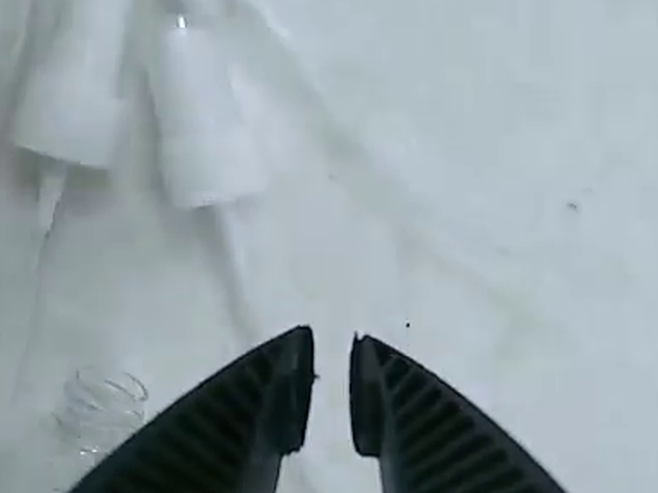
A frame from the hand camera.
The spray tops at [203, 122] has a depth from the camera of 18.2 cm.
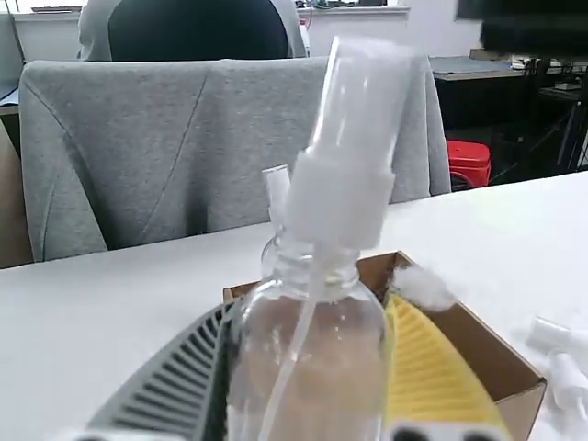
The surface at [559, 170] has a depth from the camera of 160.6 cm.
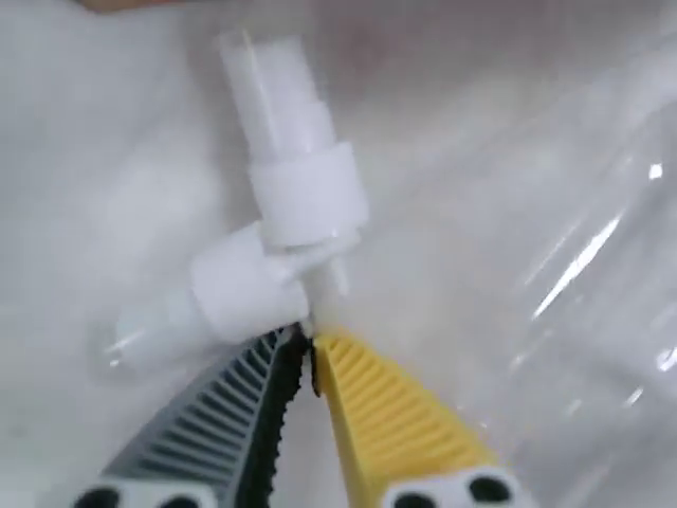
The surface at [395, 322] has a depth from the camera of 13.1 cm.
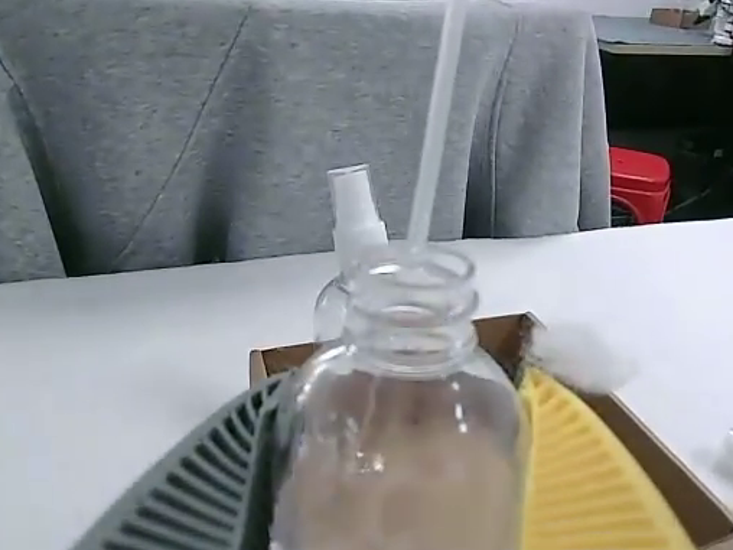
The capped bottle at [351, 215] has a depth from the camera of 26.3 cm.
